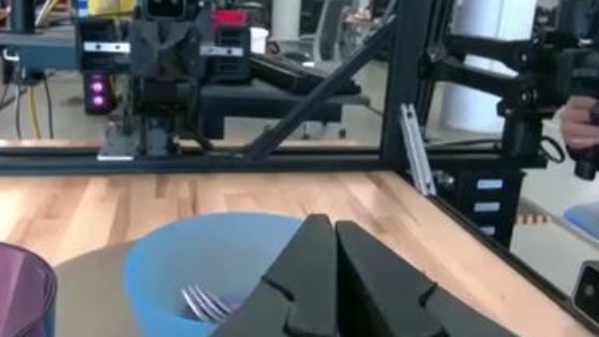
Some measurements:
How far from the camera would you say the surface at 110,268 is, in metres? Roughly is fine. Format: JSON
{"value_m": 0.40}
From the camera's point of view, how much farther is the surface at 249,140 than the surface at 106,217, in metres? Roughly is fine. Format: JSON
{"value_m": 0.21}
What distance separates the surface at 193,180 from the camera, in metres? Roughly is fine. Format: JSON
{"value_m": 0.56}
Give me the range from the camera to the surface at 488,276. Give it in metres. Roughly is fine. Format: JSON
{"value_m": 0.43}
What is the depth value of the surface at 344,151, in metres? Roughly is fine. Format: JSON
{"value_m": 0.67}
